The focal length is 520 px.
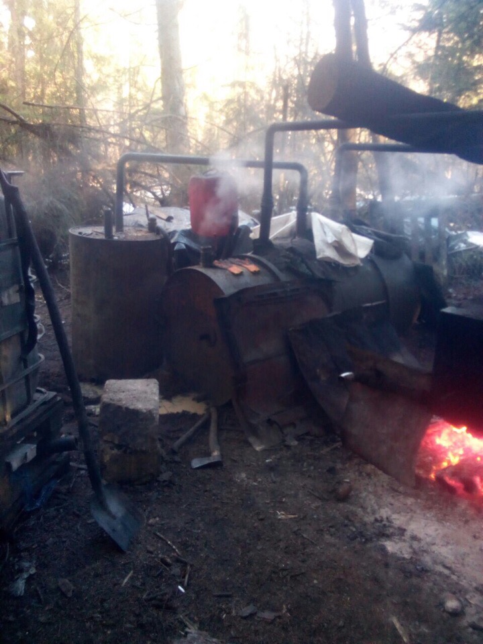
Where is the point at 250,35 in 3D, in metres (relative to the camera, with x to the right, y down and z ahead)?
(0.28, -8.78, 16.00)

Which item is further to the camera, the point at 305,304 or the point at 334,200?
the point at 334,200

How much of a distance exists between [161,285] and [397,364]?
2.81m

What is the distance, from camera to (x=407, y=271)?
638 centimetres

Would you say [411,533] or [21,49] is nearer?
[411,533]

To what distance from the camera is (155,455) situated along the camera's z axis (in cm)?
381

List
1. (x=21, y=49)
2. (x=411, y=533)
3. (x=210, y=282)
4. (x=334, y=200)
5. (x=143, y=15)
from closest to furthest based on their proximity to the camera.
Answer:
1. (x=411, y=533)
2. (x=210, y=282)
3. (x=334, y=200)
4. (x=21, y=49)
5. (x=143, y=15)

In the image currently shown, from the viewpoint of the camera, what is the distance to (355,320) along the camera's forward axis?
5449 millimetres

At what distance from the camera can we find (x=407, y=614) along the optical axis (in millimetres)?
2742

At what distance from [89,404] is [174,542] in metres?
2.22

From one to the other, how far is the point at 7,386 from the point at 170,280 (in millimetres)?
2407

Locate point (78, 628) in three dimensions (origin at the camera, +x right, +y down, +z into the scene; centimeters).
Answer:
(-81, 152, 258)

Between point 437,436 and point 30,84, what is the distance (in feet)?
38.1

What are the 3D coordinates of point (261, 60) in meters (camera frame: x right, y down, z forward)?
(0.62, -7.86, 15.68)

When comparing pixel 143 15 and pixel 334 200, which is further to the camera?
pixel 143 15

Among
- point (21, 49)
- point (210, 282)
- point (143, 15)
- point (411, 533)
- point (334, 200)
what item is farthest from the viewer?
point (143, 15)

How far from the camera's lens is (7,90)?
1073cm

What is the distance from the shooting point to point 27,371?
10.9 feet

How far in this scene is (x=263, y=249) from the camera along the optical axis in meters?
5.56

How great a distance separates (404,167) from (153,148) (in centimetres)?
566

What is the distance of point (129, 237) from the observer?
559 cm

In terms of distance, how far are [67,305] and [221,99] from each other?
950 centimetres

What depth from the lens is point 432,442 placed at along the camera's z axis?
13.9 ft
